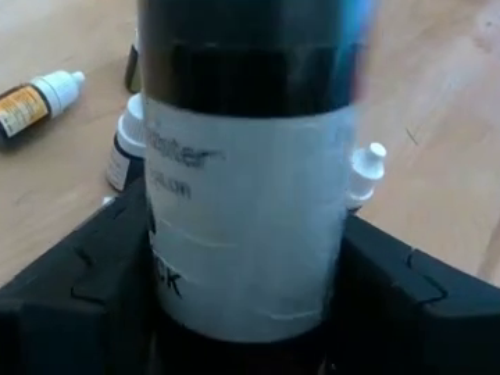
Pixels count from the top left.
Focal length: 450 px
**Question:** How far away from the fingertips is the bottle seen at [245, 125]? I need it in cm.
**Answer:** Looks like 5.7 cm.

